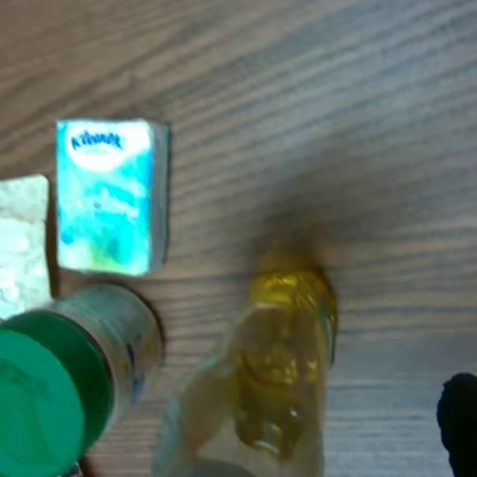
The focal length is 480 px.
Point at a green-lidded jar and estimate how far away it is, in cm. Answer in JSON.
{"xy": [54, 371], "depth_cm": 18.4}
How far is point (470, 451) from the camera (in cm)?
8.5
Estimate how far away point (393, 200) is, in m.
0.222
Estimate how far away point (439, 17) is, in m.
0.208
